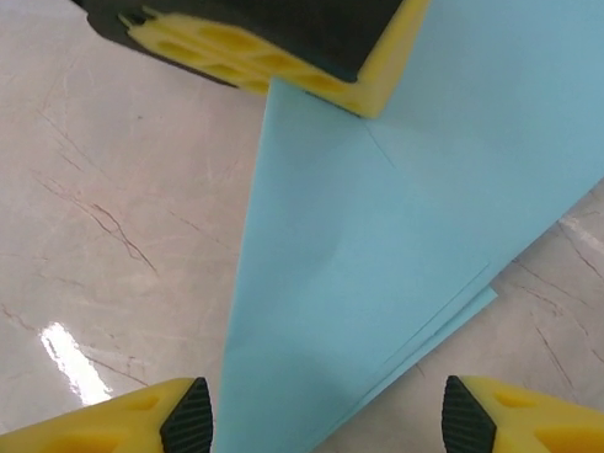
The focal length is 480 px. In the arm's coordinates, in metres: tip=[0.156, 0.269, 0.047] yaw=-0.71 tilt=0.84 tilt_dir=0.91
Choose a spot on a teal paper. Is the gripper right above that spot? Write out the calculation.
Teal paper: pixel (555, 54)
Going straight down, the gripper lands at: (335, 405)
Offset right in the image ≈ 0.073 m
Offset up in the image ≈ 0.104 m
Image right, in the arm's axes = (cos(yaw), sin(yaw)) = (cos(-0.71), sin(-0.71)) = (0.758, -0.652)
Image up, in the arm's axes = (-sin(yaw), cos(yaw)) = (0.652, 0.758)
Move = offset right * image right + offset up * image up = 0.073 * (0.758, -0.652) + 0.104 * (0.652, 0.758) = (0.123, 0.031) m
Goal = tip + move = (0.156, 0.269) + (0.123, 0.031) = (0.279, 0.300) m
Length of the move = sqrt(0.123^2 + 0.031^2) = 0.127 m
Lined up (within 0.02 m)? 0.127 >= 0.02, so no
